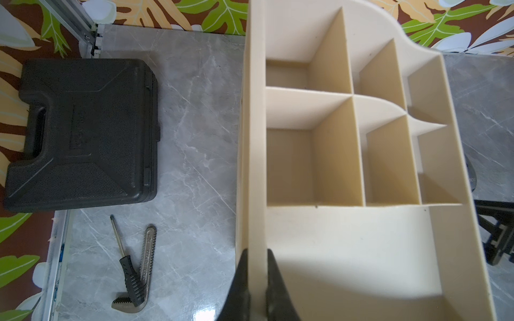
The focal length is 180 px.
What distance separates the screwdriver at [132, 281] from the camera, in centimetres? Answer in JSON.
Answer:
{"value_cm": 29}
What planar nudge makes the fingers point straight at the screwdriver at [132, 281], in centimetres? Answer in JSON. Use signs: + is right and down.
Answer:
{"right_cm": -20, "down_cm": 21}
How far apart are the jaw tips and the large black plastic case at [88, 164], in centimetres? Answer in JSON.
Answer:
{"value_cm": 31}
